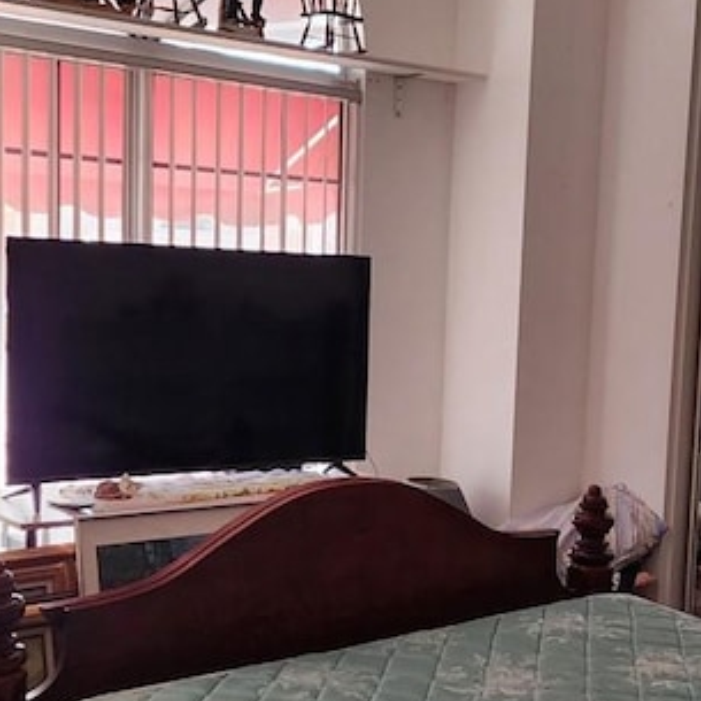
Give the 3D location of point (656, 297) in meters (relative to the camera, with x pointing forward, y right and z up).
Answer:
(4.02, 1.05, 0.18)

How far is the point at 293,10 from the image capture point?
161 inches

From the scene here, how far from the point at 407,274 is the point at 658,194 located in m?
0.92

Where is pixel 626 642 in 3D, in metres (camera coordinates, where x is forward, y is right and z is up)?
(2.44, 0.58, -0.61)

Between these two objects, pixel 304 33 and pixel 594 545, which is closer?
pixel 594 545

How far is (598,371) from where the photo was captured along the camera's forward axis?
4.22 metres

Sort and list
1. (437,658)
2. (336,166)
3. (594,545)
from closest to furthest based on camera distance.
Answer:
1. (437,658)
2. (594,545)
3. (336,166)

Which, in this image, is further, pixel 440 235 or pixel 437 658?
pixel 440 235

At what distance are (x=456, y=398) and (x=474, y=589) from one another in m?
1.67

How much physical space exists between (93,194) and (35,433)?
853mm

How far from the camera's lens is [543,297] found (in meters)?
4.11

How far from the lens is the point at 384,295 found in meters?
4.22

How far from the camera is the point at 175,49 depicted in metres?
3.81

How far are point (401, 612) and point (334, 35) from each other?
2202 millimetres

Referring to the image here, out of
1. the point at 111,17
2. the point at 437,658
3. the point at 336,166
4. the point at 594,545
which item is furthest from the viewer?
the point at 336,166

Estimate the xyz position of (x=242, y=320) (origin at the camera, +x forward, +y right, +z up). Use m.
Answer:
(3.51, -0.31, 0.08)

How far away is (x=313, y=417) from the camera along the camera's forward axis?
3694 mm

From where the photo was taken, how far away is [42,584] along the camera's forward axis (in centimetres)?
304

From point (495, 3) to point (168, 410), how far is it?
1.84 m

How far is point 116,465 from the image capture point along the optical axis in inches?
132

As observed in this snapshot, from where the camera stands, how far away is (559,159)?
4098 mm

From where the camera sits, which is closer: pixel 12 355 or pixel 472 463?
pixel 12 355

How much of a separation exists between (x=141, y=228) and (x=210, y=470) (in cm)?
81
